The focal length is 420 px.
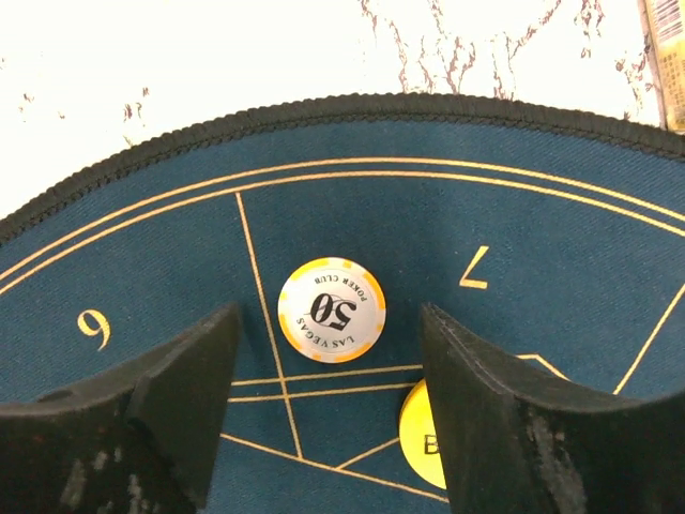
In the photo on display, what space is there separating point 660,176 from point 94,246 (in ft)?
0.685

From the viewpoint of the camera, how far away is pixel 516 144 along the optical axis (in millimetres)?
145

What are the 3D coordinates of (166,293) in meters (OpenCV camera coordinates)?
(-0.070, 0.013, 0.162)

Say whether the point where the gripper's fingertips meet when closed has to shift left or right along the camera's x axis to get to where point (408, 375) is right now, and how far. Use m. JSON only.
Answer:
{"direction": "right", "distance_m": 0.030}

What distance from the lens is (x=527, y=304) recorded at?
6.06 inches

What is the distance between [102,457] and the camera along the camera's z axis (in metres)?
0.066

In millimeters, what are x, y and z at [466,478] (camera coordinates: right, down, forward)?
(27, 49, 94)

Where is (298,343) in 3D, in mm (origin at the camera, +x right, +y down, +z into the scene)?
(-18, 32, 160)

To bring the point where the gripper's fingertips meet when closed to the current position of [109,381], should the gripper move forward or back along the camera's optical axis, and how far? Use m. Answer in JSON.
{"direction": "back", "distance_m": 0.066}

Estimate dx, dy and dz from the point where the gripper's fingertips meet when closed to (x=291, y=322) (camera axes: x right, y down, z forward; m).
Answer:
(-0.015, 0.004, 0.010)

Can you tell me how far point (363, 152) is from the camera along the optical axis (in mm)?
149

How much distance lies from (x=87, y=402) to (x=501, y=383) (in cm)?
7.3

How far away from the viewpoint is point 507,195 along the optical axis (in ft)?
0.487

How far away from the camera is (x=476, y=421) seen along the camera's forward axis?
0.085 m

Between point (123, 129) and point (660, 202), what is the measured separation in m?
0.197

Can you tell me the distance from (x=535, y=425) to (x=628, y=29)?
15.0 centimetres

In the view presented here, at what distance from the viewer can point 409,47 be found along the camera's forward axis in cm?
14.7

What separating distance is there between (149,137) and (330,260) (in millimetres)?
83

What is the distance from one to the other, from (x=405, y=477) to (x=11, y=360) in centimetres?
16.9

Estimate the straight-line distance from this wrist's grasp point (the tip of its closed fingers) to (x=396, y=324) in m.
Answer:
0.027

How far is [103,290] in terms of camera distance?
164mm

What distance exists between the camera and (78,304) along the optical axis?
0.165 metres
